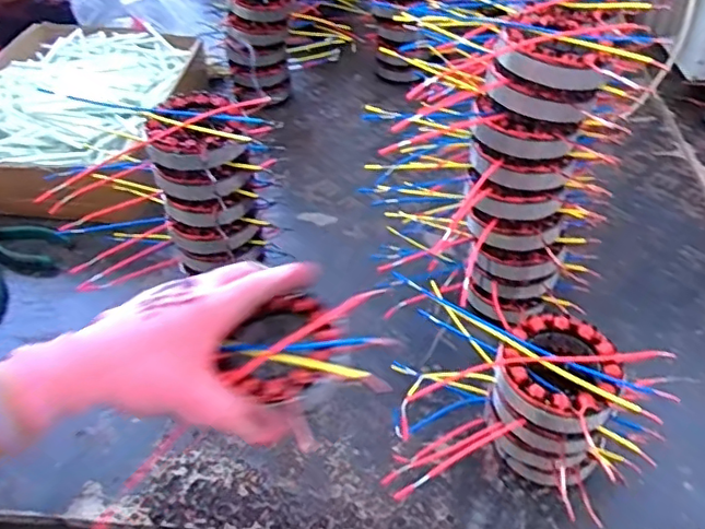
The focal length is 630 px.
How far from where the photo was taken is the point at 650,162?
0.807 meters

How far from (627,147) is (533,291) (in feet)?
1.175

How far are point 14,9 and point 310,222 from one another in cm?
69.7

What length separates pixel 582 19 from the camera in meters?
0.484

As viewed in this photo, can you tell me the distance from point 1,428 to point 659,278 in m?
0.617

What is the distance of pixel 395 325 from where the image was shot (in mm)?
628

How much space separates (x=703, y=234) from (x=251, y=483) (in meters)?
0.564

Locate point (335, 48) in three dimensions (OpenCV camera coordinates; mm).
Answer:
(-27, -337, 956)

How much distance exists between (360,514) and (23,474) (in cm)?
27.5

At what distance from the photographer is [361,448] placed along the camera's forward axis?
55.0cm

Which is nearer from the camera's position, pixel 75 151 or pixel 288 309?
pixel 288 309

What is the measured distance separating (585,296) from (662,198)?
0.692 ft

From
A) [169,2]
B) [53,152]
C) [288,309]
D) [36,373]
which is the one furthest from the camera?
[169,2]

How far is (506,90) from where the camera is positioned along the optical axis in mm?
467

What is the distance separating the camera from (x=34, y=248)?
2.369 feet

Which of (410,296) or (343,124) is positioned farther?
(343,124)

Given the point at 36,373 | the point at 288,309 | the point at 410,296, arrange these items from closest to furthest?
the point at 36,373
the point at 288,309
the point at 410,296

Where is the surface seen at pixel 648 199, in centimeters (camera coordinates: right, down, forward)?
(36.7, -8.1, 76.1)

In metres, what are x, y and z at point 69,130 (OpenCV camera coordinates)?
(-0.321, -0.154, 0.717)

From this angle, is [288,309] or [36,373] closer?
[36,373]

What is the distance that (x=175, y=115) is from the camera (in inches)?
21.63

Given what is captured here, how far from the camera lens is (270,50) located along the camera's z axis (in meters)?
0.870

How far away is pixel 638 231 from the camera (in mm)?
730
